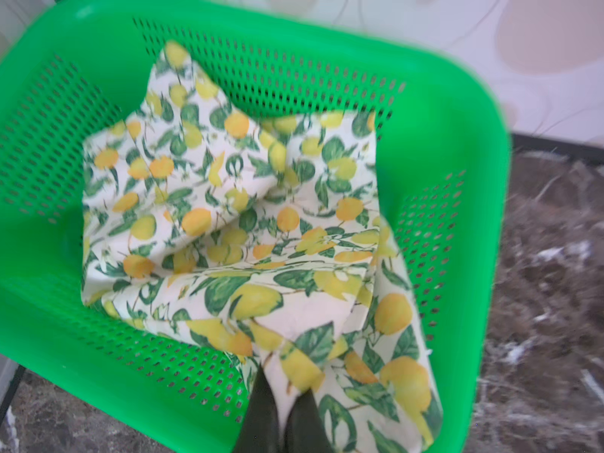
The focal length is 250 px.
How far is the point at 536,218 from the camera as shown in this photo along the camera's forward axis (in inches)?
10.18

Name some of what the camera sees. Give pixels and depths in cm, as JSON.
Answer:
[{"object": "green basket", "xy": [461, 129], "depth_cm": 18.2}, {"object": "lemon-print skirt", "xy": [234, 204], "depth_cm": 21.8}]

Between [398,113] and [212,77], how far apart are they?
0.572 ft

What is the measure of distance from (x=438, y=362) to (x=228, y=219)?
0.567 ft

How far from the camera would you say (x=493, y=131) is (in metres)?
0.170

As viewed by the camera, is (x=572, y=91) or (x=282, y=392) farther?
(x=572, y=91)

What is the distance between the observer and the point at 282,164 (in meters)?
0.225

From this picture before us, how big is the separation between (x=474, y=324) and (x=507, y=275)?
14.2cm

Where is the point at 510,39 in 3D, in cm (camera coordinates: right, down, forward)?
(17.3, -14.6, 22.8)

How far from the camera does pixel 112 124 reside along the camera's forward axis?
0.868 feet

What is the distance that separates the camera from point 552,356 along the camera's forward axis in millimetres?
227

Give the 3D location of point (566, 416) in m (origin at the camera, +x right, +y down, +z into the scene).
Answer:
(0.203, 0.138, 0.216)

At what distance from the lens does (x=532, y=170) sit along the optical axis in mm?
271

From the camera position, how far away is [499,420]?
8.42 inches

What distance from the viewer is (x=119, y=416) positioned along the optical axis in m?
0.122

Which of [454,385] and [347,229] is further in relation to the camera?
[347,229]

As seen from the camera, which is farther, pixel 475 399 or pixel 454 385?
pixel 475 399

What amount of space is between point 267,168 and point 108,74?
0.634ft
